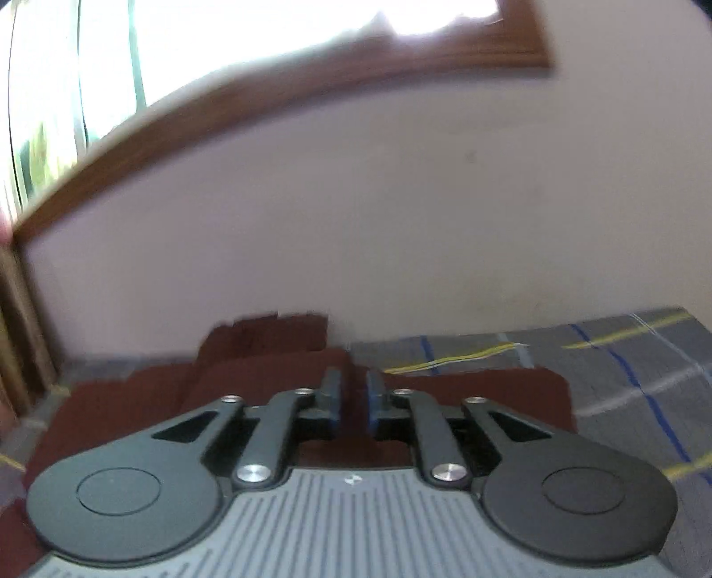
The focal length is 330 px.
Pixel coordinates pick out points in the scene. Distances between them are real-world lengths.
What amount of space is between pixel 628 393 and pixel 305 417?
32.9 cm

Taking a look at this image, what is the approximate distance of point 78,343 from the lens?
60.2cm

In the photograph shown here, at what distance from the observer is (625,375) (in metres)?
0.266

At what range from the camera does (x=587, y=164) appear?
347 mm

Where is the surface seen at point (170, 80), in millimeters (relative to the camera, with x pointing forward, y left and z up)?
(432, 345, 398)

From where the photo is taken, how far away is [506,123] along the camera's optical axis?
1.148ft

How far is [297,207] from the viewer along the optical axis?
1.418 feet

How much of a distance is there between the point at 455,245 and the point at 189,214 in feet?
1.290

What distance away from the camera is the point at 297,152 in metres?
0.402

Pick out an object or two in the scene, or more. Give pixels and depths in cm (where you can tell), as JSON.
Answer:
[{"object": "bedsheet", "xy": [623, 378], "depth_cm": 26.4}, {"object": "maroon garment", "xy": [276, 356]}]

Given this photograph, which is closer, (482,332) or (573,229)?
(573,229)

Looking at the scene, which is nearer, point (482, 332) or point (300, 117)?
point (300, 117)

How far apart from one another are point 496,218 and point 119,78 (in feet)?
2.565

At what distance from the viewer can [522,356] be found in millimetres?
353

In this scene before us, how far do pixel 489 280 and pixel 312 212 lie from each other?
0.848ft

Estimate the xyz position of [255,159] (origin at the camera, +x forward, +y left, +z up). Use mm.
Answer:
(410, 144, 192)

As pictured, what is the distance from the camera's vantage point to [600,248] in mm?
390
